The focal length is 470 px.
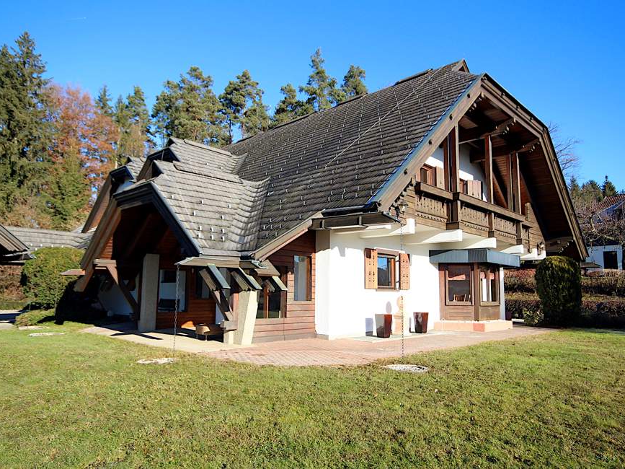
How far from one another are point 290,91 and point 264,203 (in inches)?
1152

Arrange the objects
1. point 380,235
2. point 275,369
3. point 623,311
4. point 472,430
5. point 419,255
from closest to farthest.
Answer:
1. point 472,430
2. point 275,369
3. point 380,235
4. point 419,255
5. point 623,311

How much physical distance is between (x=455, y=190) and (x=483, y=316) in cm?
480

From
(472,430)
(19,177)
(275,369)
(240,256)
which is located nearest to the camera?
(472,430)

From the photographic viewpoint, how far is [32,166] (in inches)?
1256

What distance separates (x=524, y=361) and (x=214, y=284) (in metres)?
6.04

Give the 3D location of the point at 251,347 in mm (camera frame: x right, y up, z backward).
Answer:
(-1293, -2377, -9870)

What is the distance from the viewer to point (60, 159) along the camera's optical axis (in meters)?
34.0

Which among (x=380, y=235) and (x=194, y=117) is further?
(x=194, y=117)

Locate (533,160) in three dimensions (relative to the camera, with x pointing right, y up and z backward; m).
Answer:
(8.36, 2.79, -17.72)

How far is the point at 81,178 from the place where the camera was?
95.1ft

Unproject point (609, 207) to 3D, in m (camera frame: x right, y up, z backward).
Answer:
(22.94, 2.09, -36.28)

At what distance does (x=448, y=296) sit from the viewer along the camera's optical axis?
52.0 ft

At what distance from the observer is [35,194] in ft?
107

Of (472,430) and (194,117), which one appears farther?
(194,117)

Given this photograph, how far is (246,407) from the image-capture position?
508 cm

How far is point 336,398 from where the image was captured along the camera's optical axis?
5396 millimetres

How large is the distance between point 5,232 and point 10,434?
10268 mm

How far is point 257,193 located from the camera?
13.7 metres

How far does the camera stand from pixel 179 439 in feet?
13.4

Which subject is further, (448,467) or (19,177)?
(19,177)

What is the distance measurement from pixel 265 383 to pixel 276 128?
58.4 ft

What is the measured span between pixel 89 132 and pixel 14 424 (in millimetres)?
35197
